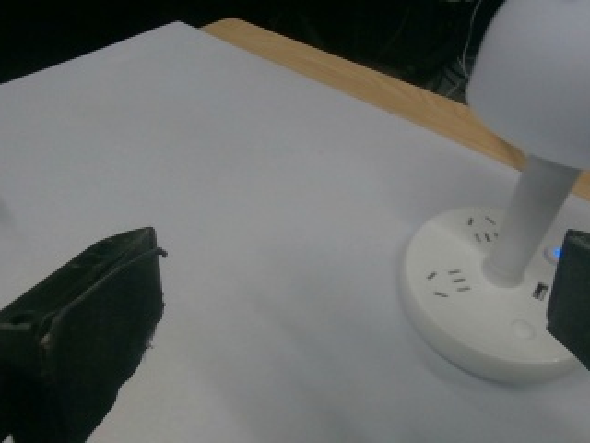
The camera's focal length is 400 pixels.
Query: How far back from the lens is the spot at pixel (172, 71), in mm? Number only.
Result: 508
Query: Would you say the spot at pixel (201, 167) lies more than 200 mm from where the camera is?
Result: Yes
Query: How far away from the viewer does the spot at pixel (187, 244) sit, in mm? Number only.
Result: 308
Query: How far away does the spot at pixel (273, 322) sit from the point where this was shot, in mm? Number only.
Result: 258
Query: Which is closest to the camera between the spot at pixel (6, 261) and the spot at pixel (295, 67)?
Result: spot at pixel (6, 261)
